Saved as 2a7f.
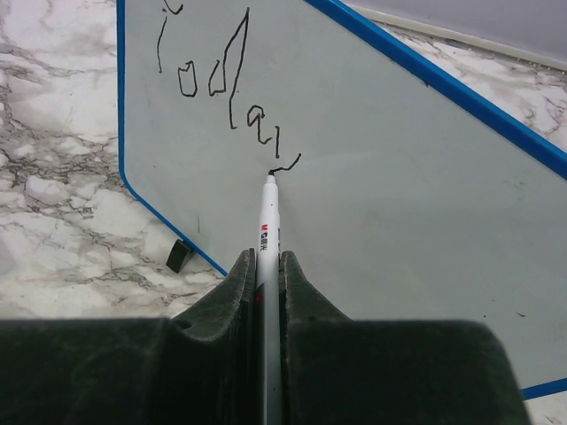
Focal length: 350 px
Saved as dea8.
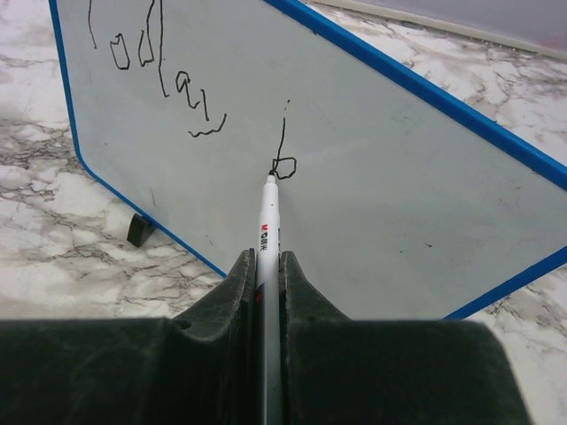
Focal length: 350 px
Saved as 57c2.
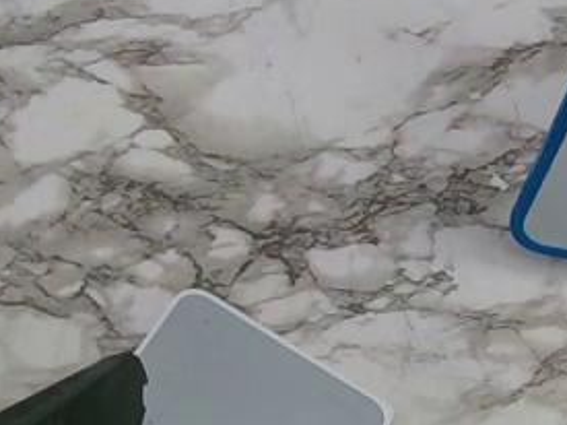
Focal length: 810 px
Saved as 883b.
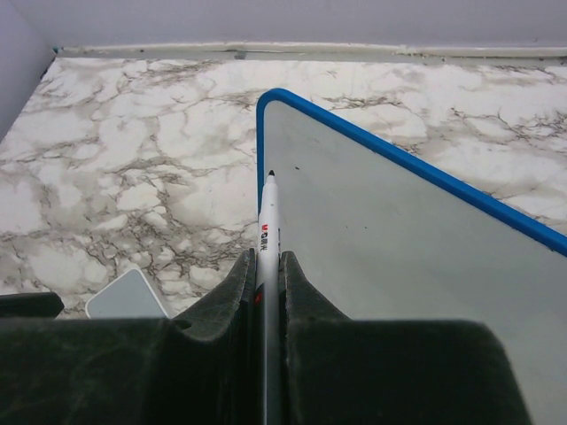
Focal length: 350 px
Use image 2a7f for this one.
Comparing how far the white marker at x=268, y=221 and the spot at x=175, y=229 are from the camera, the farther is the spot at x=175, y=229.
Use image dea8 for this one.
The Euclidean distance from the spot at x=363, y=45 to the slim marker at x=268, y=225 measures 0.082 metres.
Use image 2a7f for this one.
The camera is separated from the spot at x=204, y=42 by 0.169 metres.
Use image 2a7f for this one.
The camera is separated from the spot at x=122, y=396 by 0.033 metres.
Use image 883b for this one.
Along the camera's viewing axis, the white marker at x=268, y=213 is 0.160 metres out.
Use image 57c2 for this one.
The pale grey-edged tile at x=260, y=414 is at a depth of 0.327 metres.
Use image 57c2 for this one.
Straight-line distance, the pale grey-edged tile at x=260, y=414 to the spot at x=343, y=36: 0.193 metres.
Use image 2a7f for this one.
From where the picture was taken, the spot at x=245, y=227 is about 0.230 metres away.
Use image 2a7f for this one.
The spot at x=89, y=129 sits 0.334 metres from the camera.
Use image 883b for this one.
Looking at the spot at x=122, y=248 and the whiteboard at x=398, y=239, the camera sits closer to the whiteboard at x=398, y=239.
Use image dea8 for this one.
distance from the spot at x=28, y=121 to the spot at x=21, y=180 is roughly 0.067 metres
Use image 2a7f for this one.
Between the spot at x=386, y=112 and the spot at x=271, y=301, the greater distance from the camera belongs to the spot at x=386, y=112.
